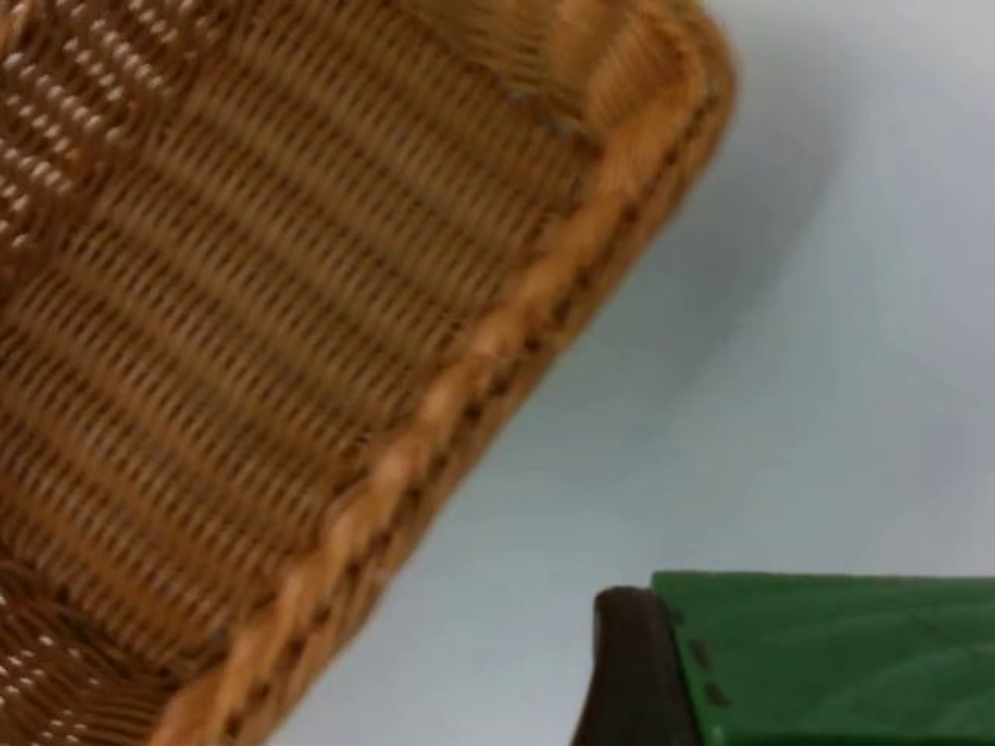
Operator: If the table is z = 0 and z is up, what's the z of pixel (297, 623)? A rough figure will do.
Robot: 6 centimetres
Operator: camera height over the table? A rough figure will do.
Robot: 31 centimetres
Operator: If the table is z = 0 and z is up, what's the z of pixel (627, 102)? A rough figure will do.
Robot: 3 centimetres
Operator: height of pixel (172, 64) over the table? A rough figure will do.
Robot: 2 centimetres
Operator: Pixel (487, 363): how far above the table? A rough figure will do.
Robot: 6 centimetres
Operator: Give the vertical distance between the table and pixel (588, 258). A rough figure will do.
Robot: 6 centimetres
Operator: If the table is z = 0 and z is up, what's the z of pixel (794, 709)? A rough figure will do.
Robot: 21 centimetres
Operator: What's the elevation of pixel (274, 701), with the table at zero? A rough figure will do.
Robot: 7 centimetres
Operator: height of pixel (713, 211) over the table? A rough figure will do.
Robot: 0 centimetres
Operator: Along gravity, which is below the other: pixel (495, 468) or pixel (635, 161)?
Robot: pixel (495, 468)
